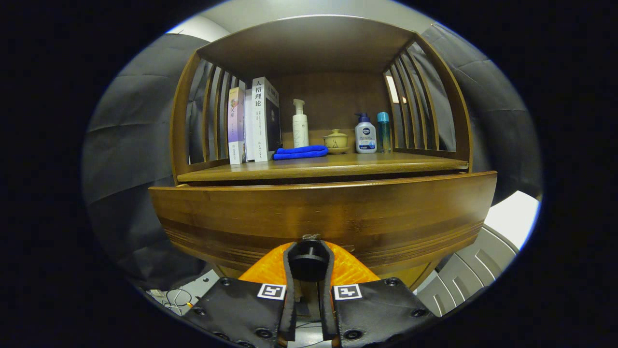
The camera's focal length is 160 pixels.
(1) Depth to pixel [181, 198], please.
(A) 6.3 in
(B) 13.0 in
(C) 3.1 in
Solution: (A)
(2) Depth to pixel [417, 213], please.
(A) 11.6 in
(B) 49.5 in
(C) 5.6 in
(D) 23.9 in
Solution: (C)
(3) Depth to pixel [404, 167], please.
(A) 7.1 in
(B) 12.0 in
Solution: (A)
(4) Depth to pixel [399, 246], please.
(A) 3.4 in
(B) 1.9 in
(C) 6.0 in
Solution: (C)
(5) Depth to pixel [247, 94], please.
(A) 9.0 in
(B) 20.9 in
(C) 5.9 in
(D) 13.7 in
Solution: (D)
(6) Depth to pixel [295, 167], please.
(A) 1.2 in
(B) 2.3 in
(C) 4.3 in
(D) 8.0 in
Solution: (D)
